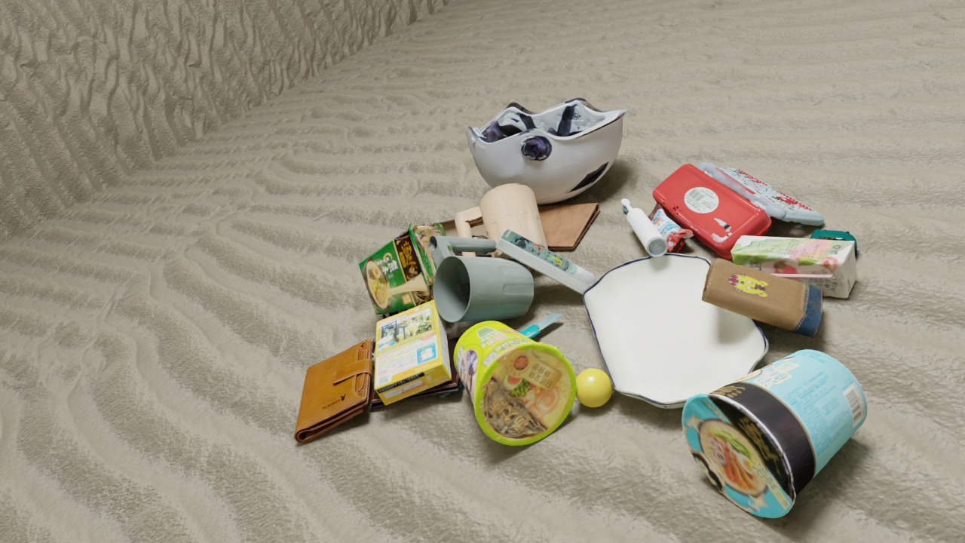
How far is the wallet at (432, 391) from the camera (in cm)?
85.6
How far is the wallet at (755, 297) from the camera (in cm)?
72.7
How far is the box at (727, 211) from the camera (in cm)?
92.6
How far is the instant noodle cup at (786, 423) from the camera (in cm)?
58.0
